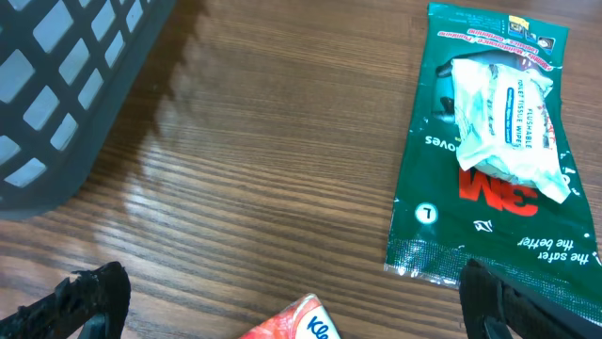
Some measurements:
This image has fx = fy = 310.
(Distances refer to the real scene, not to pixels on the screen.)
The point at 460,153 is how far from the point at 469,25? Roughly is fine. ~0.17 metres
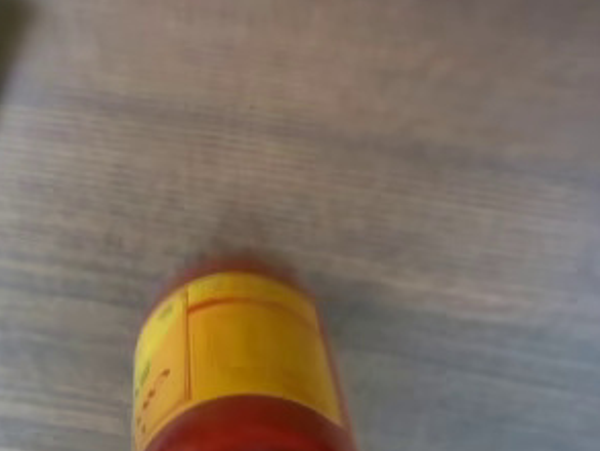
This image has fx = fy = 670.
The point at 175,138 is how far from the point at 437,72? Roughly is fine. ~0.09 metres
